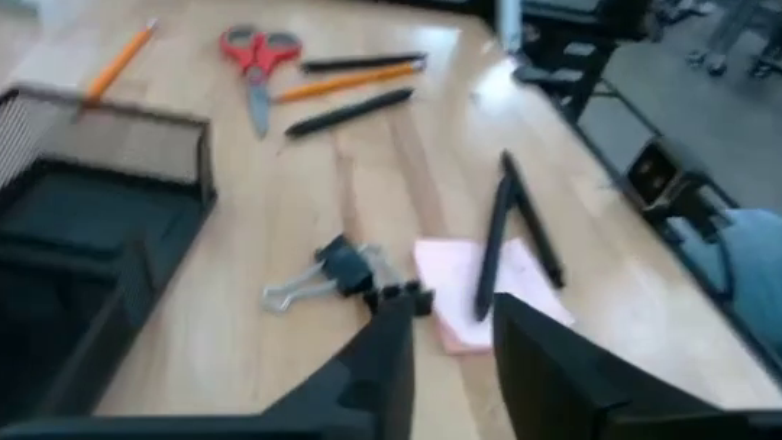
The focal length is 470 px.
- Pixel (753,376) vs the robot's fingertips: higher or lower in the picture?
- Lower.
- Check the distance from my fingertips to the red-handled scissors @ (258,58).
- 14.6 in.
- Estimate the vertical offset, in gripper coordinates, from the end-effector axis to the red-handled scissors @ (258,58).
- 2.2 in up.
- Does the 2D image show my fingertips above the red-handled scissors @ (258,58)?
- No.
